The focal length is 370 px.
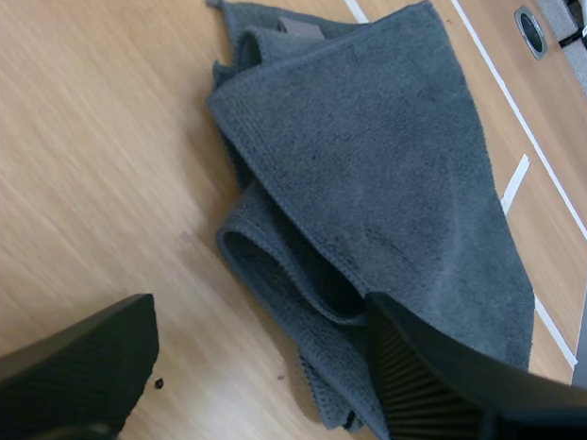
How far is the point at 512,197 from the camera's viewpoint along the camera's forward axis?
31.5 cm

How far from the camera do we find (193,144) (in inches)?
6.10

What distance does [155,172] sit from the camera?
143 mm

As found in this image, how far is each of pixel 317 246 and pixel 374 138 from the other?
6.2 cm

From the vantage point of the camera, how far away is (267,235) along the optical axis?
12.7 centimetres

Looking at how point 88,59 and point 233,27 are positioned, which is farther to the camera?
point 233,27

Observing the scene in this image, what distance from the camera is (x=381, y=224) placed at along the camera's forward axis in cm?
15.6

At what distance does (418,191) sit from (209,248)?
10.0cm

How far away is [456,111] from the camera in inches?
8.47

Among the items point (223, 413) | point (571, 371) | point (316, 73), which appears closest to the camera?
point (223, 413)

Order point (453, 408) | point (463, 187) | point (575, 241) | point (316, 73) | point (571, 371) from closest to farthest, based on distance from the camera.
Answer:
point (453, 408) < point (316, 73) < point (463, 187) < point (571, 371) < point (575, 241)

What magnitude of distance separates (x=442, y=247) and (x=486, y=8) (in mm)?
350

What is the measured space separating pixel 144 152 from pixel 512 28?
1.529 ft

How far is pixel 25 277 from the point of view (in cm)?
11.2

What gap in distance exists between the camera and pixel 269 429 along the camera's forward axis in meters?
0.144

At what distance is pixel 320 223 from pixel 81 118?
0.095m

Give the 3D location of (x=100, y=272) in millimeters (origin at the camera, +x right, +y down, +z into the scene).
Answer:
(-65, 18, 124)

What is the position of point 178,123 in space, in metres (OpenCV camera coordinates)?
(-0.048, -0.040, 0.153)

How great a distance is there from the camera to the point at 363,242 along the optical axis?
0.149 meters

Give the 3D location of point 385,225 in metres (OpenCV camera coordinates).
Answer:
(0.039, 0.002, 0.157)

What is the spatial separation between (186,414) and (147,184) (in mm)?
85

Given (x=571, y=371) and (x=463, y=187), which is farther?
(x=571, y=371)

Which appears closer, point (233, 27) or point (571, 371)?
point (233, 27)
